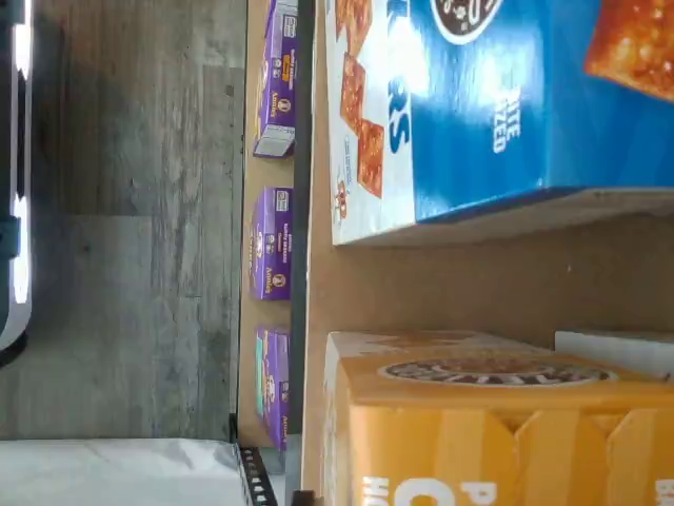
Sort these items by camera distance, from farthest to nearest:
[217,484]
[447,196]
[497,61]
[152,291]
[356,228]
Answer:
[152,291]
[217,484]
[356,228]
[447,196]
[497,61]

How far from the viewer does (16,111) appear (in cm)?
68.0

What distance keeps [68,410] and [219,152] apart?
463mm

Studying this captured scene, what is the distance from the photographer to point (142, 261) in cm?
100.6

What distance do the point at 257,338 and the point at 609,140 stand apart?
2.811 feet

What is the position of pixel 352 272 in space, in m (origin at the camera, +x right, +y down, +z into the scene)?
(0.003, 0.004, 0.328)

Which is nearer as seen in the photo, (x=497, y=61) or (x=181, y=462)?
(x=497, y=61)

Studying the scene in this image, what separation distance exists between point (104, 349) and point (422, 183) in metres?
0.91

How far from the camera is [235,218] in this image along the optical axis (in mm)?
1041

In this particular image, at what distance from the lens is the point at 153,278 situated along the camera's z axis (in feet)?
3.31

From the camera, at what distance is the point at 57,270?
3.212 feet

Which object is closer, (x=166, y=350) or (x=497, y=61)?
(x=497, y=61)

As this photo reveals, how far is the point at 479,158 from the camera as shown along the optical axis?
0.492 ft

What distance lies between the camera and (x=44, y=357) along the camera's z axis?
3.183 feet

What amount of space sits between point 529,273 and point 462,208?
0.657 ft

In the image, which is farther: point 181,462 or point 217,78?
point 217,78

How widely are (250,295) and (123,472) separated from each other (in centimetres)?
31.3

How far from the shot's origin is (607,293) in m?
0.35

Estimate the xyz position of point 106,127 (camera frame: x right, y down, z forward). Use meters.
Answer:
(-0.375, -0.215, 1.002)

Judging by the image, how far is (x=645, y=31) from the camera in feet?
0.39

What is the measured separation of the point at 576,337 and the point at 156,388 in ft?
2.65

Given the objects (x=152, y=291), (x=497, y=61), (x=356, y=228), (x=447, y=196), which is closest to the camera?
(x=497, y=61)

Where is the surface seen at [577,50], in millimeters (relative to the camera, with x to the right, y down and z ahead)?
(43, -40, 120)
